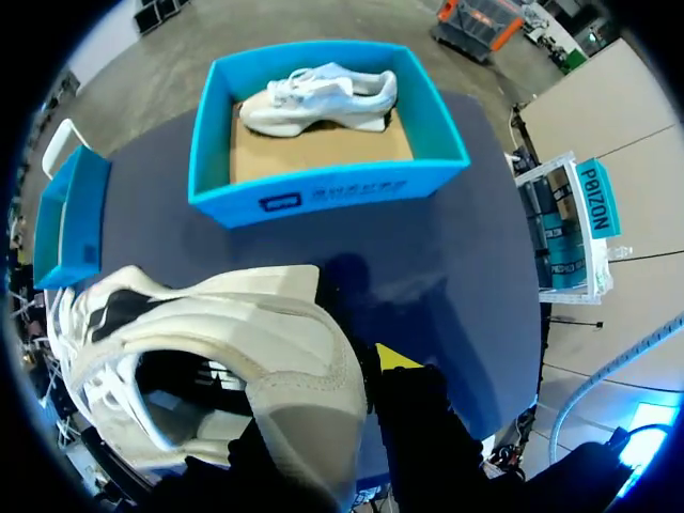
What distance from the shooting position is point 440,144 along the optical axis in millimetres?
314

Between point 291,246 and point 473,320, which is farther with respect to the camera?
point 473,320

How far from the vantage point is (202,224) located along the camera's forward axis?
1.075ft

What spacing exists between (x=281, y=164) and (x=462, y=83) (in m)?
2.274

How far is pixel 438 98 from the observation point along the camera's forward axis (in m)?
0.278

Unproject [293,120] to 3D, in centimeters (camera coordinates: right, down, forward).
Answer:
(-11.0, -24.7, 32.3)

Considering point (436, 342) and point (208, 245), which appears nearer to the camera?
point (208, 245)

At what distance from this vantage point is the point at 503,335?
1.388 ft

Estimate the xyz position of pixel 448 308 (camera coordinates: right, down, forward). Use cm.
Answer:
(17.5, 8.7, 39.9)

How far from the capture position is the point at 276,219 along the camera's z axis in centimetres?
35.3

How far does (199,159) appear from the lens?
21.2cm

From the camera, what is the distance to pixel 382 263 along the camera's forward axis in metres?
0.381

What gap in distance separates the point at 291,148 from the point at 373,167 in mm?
208

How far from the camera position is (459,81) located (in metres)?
1.498

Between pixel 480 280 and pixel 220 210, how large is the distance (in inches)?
18.82

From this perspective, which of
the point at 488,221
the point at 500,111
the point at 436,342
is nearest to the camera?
the point at 436,342

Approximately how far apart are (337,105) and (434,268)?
0.336 m
